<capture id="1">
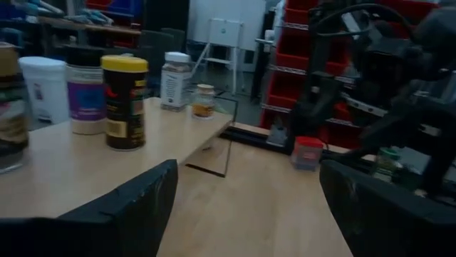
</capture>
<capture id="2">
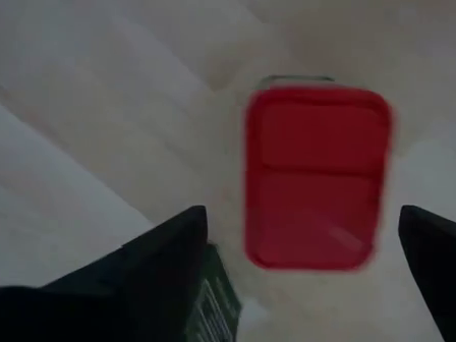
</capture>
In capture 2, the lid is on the right.
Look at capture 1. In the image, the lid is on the left.
